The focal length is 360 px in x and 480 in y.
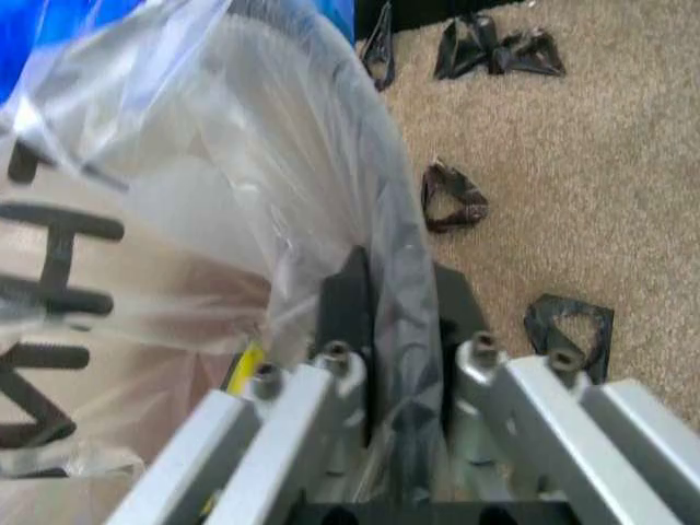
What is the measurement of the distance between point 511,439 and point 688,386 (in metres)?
0.288

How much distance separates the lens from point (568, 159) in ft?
1.070

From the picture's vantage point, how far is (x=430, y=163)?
375mm

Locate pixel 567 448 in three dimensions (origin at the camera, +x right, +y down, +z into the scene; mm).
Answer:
(37, 23, 59)

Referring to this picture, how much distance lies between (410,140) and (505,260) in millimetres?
142

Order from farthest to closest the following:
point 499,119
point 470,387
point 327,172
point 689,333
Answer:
point 499,119 > point 689,333 > point 327,172 > point 470,387

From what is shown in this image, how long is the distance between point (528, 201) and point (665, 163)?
10.7cm

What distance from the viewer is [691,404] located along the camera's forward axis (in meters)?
0.257

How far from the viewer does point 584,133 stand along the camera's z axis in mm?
326

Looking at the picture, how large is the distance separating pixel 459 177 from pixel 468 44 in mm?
123

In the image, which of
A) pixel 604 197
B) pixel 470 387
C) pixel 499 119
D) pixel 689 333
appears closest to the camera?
pixel 470 387

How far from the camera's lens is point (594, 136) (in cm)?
32.2

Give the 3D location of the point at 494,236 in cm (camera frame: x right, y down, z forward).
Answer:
(14.0, -2.0, 33.4)

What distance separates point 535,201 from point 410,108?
154 millimetres

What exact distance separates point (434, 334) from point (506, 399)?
0.072ft

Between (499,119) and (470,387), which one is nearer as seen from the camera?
(470,387)

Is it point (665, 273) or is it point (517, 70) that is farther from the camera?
point (517, 70)

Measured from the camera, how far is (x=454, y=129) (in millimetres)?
375

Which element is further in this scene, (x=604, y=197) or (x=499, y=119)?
(x=499, y=119)

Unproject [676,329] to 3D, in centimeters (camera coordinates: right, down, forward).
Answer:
(25.4, 3.7, 26.9)

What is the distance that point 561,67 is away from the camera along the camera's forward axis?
0.346 meters

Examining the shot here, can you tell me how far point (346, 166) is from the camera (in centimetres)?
11.7

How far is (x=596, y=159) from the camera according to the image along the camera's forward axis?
1.042 ft
